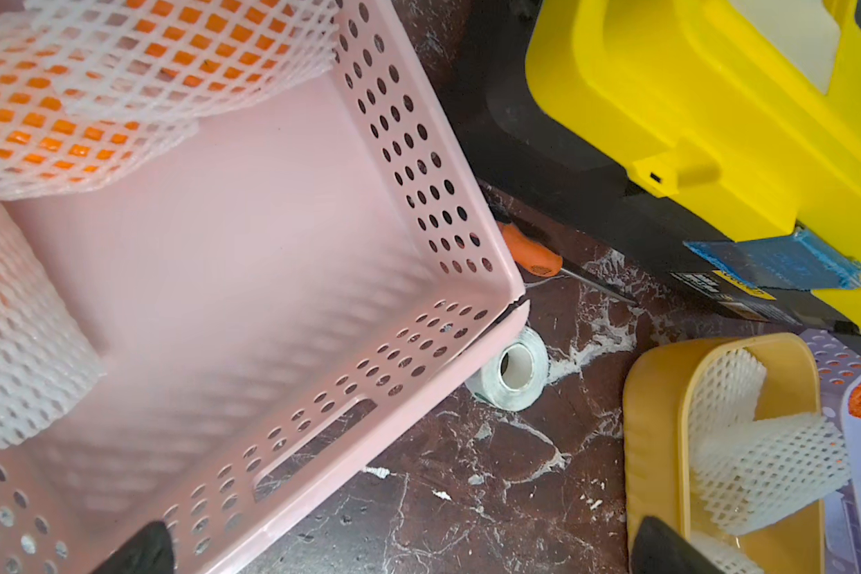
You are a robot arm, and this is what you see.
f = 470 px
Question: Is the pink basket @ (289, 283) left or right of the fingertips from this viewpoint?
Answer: left

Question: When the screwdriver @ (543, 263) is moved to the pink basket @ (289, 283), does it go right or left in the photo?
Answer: left

